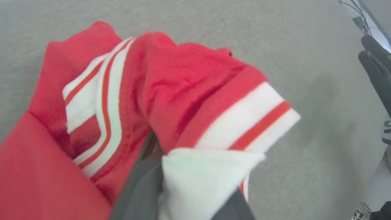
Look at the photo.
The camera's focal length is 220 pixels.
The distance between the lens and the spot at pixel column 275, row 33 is 36 cm.
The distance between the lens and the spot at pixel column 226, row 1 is 34 cm.
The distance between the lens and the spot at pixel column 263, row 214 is 27 cm.
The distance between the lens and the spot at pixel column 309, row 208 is 31 cm.
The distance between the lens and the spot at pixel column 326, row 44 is 41 cm.
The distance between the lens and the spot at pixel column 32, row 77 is 20 cm.
